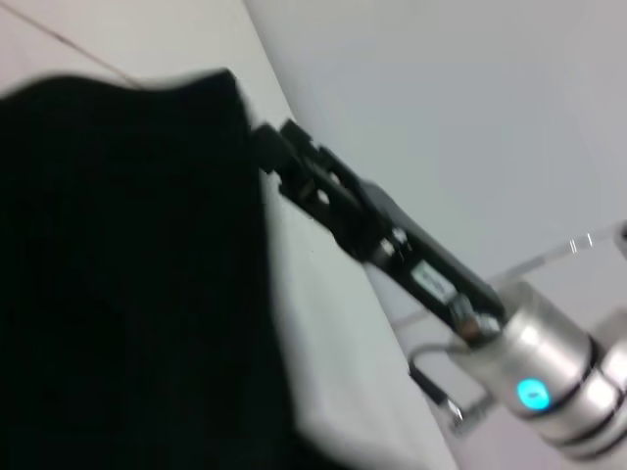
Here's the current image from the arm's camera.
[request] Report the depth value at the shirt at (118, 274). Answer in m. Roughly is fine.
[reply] Around 0.27 m.
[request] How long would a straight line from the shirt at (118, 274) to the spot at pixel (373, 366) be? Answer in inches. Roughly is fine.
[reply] About 14 in apart.
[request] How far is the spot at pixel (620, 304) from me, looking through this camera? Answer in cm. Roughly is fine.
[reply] Maybe 62 cm.
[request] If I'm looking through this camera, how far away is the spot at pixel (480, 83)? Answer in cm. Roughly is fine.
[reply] About 69 cm from the camera.
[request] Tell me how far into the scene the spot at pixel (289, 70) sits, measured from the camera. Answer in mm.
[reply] The camera is 794 mm from the spot at pixel (289, 70).
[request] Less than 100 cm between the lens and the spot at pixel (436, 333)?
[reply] yep
